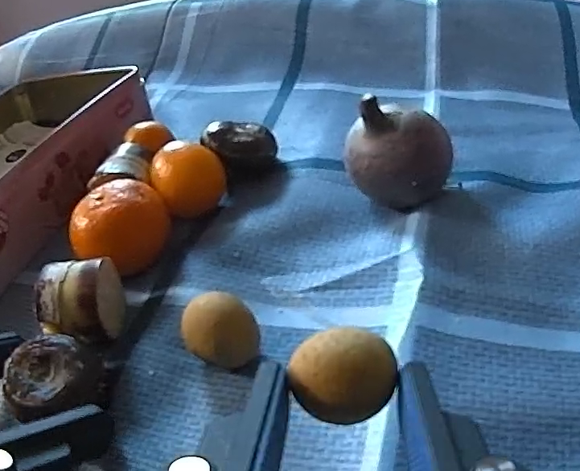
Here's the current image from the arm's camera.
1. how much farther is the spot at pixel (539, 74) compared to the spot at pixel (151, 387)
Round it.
0.14m
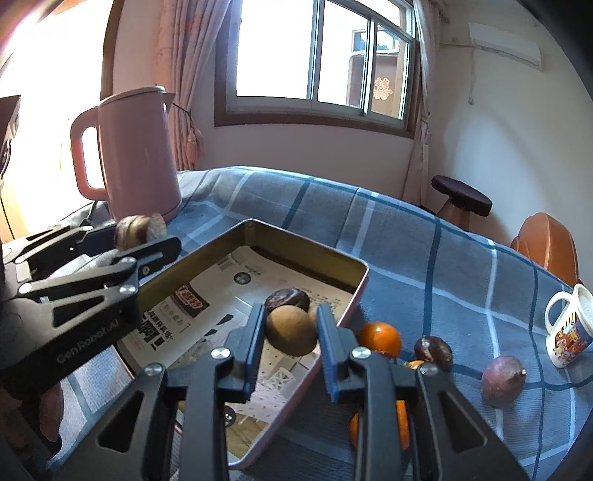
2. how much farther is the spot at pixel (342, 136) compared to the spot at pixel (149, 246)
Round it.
1.25m
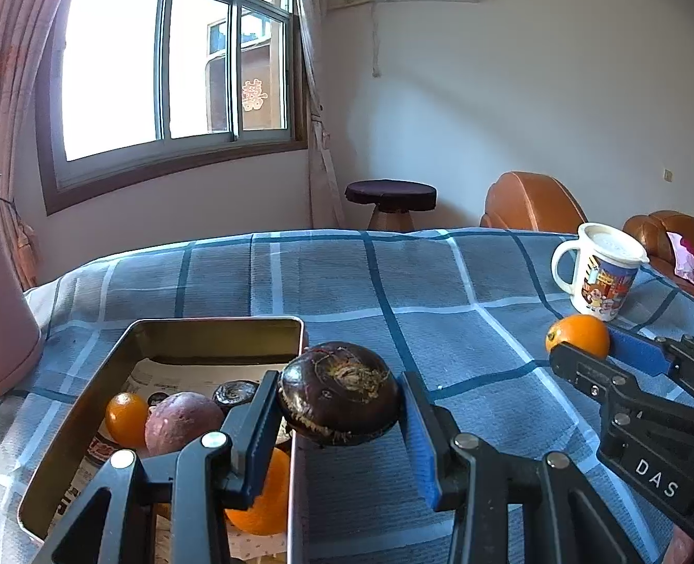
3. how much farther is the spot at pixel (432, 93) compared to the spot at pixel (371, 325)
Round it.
1.77m
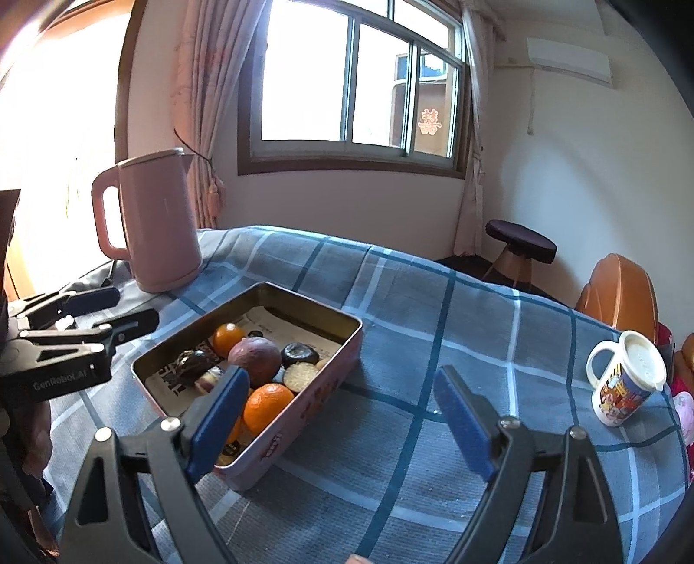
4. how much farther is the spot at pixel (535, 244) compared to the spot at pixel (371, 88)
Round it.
0.23m
